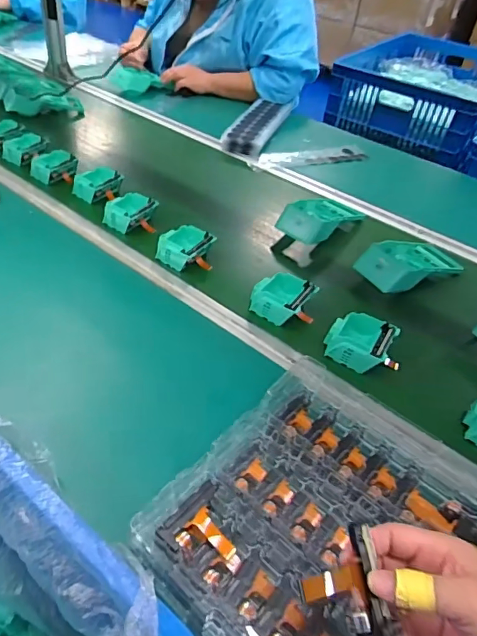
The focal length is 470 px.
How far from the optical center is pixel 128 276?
76.4 cm

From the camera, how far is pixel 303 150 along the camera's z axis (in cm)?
120.7

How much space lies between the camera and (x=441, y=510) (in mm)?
485

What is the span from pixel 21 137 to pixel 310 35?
0.865 meters

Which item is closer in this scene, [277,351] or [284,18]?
[277,351]

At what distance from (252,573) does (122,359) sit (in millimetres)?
465

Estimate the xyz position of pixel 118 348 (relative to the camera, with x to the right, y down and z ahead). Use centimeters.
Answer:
(-20.8, 5.1, 79.6)

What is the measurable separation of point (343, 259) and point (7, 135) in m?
0.784

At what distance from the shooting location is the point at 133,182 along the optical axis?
1.268 metres

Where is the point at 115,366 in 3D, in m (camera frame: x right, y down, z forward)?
(-0.217, 0.085, 0.805)

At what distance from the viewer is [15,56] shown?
5.073ft

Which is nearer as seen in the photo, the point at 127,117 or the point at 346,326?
the point at 346,326

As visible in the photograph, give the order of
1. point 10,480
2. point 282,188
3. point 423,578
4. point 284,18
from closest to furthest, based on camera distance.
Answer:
point 423,578
point 10,480
point 282,188
point 284,18

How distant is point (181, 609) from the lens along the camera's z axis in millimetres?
392

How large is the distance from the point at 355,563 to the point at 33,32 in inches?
81.85

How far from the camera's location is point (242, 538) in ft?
1.401

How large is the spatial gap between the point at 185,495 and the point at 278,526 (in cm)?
8.7

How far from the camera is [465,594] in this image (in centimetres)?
29.6

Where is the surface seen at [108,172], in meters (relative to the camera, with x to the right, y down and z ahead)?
(-0.261, -0.291, 0.922)

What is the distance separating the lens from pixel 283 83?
137.5 centimetres

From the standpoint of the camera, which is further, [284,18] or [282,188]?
[284,18]

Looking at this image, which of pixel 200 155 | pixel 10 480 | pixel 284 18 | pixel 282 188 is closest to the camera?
pixel 10 480

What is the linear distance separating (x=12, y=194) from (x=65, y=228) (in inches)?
5.70
